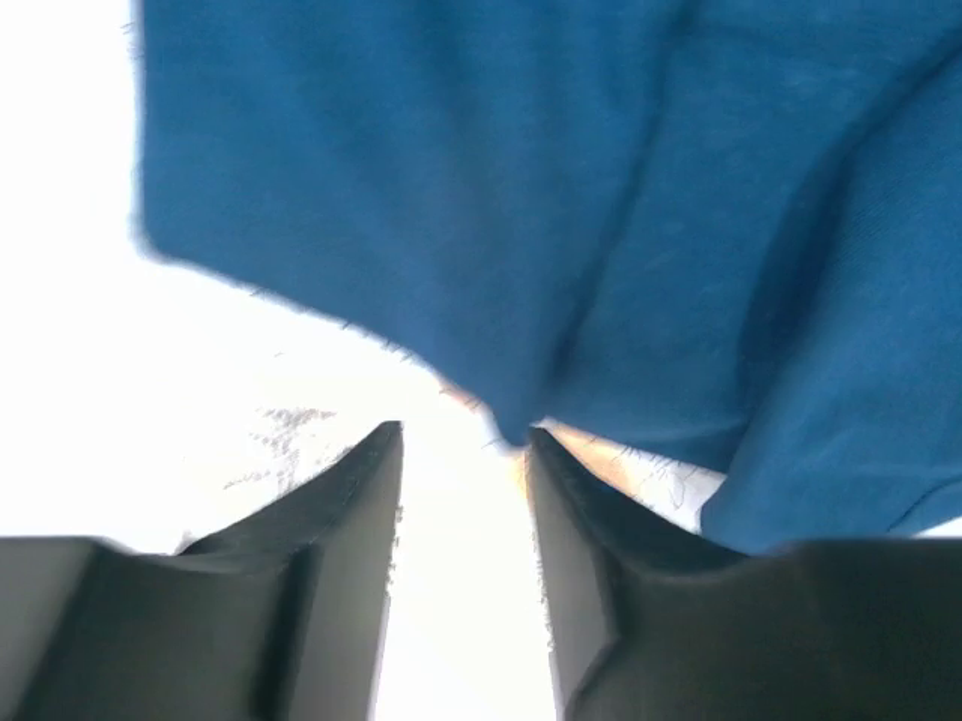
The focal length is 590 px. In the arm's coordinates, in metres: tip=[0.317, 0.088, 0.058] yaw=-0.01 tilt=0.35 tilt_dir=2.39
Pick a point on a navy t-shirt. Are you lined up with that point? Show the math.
Navy t-shirt: pixel (663, 224)
Going straight down, the gripper lands at: (495, 357)
Gap right in the image ≈ 0.041 m
Gap up in the image ≈ 0.044 m
Image right, in the arm's axes = (cos(yaw), sin(yaw)) = (cos(-0.01), sin(-0.01)) = (1.000, -0.010)
Image up, in the arm's axes = (-sin(yaw), cos(yaw)) = (0.010, 1.000)
Move = gap right · image right + gap up · image up = 0.041 · (1.000, -0.010) + 0.044 · (0.010, 1.000) = (0.041, 0.044) m
New position = tip + move = (0.317, 0.088) + (0.041, 0.044) = (0.358, 0.132) m
Distance to move = √(0.041² + 0.044²) = 0.060 m
Lined up (within 0.02 m)? 0.060 ≥ 0.02, so no
